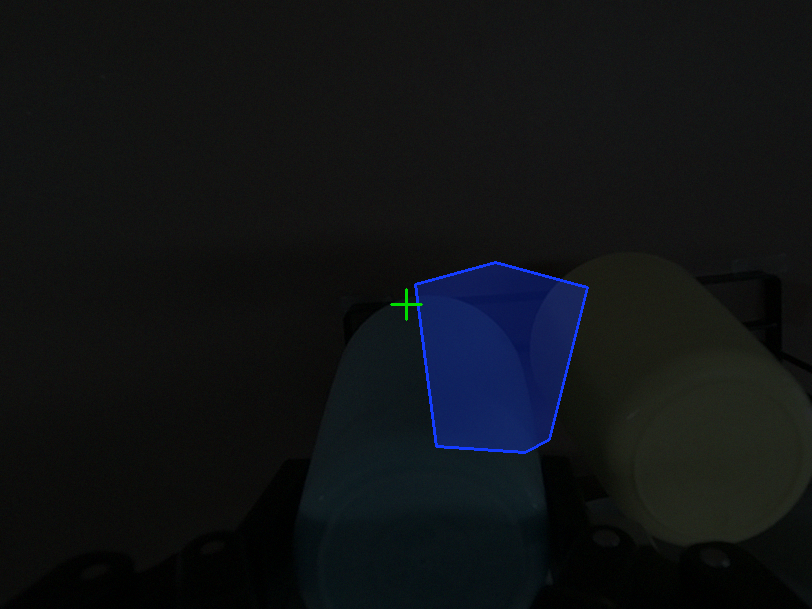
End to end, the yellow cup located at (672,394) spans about 0.096m.
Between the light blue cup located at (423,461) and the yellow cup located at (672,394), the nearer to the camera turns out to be the light blue cup.
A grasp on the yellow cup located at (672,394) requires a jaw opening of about 0.058m.
